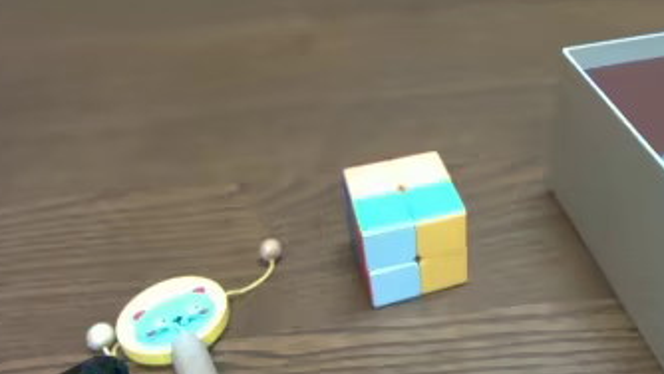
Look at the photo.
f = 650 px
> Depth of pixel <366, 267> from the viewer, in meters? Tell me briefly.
I'd estimate 0.303 m.
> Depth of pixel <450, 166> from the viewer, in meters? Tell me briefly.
I'd estimate 0.398 m.
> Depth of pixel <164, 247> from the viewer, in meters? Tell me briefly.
I'd estimate 0.377 m.
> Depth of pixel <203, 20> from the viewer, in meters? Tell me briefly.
I'd estimate 0.614 m.
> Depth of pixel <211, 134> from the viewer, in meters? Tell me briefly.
I'd estimate 0.465 m.
